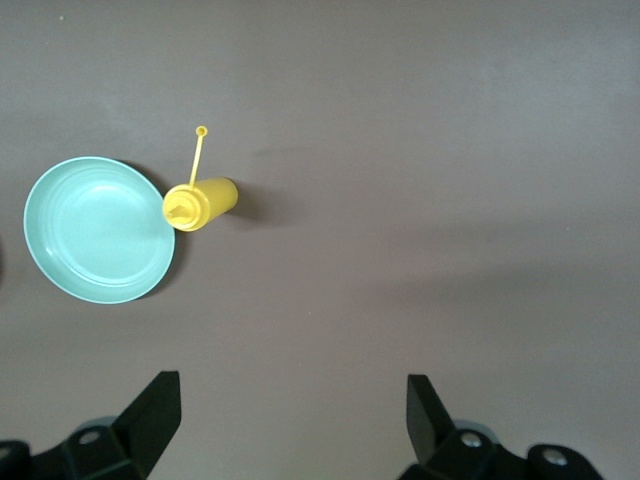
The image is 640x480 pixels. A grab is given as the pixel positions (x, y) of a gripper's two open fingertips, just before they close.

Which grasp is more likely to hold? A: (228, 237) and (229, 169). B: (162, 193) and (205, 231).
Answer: B

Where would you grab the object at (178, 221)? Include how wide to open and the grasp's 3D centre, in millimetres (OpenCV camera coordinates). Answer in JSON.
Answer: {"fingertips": [[180, 172], [189, 241]], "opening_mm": 71, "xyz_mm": [-142, -35, 399]}

